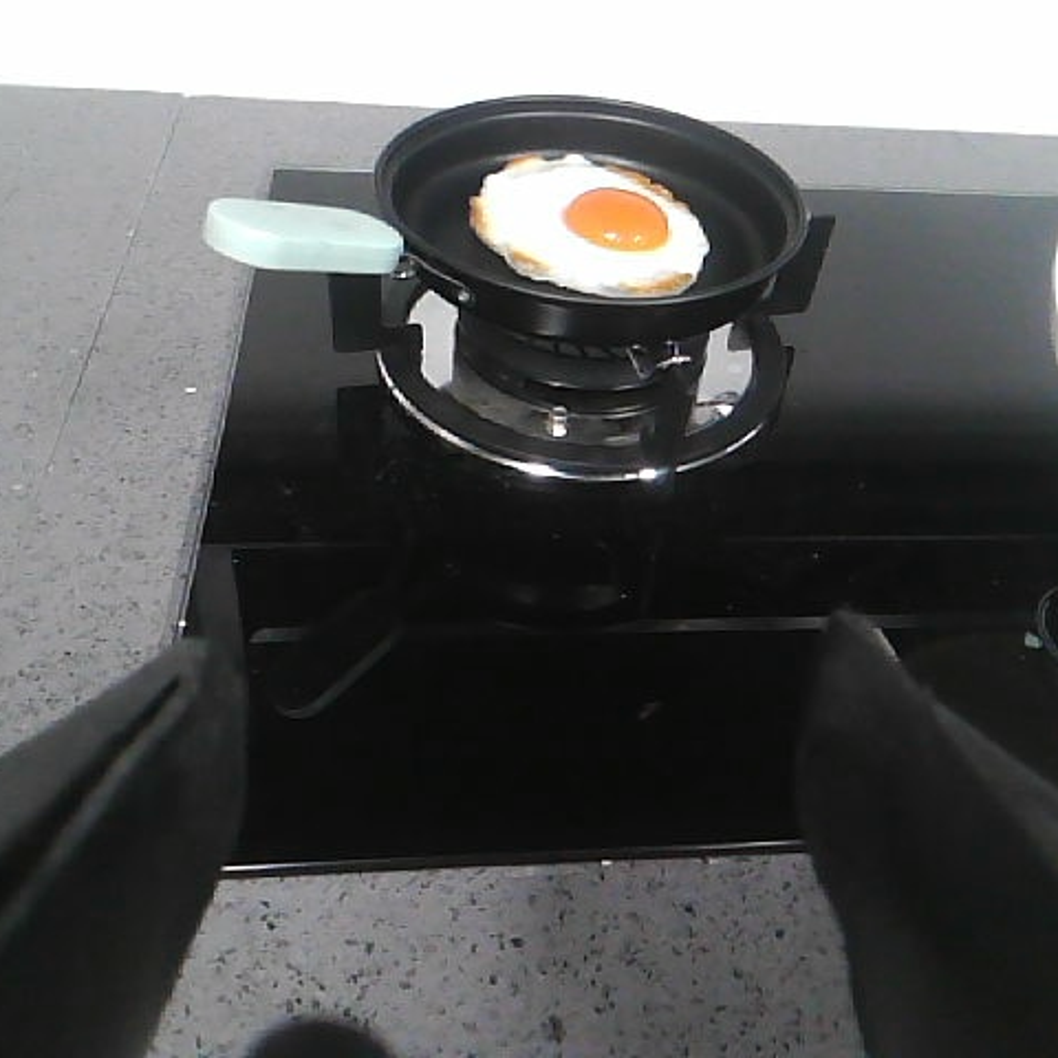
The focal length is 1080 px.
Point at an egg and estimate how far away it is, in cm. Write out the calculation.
Position in the image: (580, 225)
Edges: (477, 195), (704, 258)
Size in pixels = √((704 - 477)² + (258 - 195)²) = 236 px
Actual size ≈ 9.6 cm
Distance = focal length × actual size / size in pixels = 1080 × 9.6 / 236 = 43.9 cm
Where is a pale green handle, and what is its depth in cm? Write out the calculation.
Position in the image: (287, 236)
Edges: (203, 228), (403, 247)
Size in pixels = √((403 - 203)² + (247 - 228)²) = 201 px
Actual size ≈ 6.2 cm
Distance = focal length × actual size / size in pixels = 1080 × 6.2 / 201 = 33.3 cm
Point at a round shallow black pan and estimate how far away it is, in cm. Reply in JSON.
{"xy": [748, 203], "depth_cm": 44.0}
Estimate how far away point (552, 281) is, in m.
0.397
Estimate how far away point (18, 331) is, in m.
0.463
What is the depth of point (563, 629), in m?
0.359
